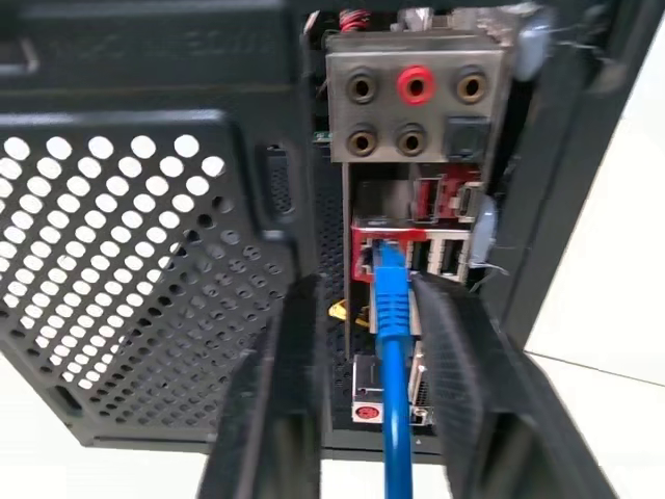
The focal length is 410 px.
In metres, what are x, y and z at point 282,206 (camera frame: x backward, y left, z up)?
(-0.116, 0.013, 0.012)

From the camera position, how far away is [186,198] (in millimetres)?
108

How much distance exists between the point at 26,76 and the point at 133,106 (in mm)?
23

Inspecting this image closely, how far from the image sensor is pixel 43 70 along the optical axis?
0.293 ft

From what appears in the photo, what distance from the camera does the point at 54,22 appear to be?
0.08 meters

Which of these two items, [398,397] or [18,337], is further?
[18,337]

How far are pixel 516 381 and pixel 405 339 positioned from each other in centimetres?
3.0

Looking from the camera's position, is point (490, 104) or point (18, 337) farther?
point (18, 337)

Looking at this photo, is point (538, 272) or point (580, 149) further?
point (538, 272)

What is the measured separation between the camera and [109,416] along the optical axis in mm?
174

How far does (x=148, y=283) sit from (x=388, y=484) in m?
0.09

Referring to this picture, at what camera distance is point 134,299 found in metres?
0.13

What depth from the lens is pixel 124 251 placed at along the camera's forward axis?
12.0 cm

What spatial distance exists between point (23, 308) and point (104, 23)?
100 mm

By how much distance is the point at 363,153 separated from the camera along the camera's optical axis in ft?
0.32

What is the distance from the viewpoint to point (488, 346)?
0.07 metres

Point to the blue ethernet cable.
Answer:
(392, 353)

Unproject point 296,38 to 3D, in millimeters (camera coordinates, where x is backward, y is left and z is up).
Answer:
(-88, 7, 45)
